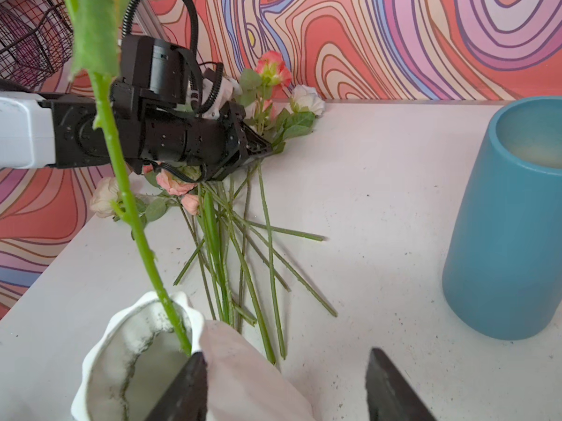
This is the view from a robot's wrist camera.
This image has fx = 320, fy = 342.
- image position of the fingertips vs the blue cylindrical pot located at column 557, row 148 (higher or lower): lower
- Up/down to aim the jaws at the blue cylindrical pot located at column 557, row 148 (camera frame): up
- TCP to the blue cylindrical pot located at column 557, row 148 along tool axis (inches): 5.8
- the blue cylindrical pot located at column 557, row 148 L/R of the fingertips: right
